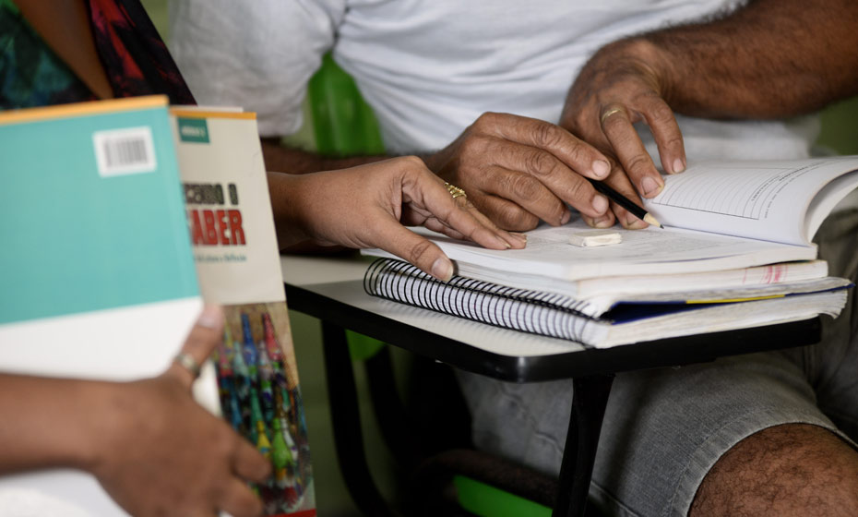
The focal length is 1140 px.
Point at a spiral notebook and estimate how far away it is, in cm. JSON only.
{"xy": [596, 318], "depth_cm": 68.5}
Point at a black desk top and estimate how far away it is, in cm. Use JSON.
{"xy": [500, 342], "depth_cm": 71.0}
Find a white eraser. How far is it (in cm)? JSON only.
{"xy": [595, 238], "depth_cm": 78.6}
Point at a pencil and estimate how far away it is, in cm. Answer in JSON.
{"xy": [625, 203], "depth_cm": 87.2}
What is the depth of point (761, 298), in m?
0.737
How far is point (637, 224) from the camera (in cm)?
87.8
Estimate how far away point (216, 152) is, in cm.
61.6
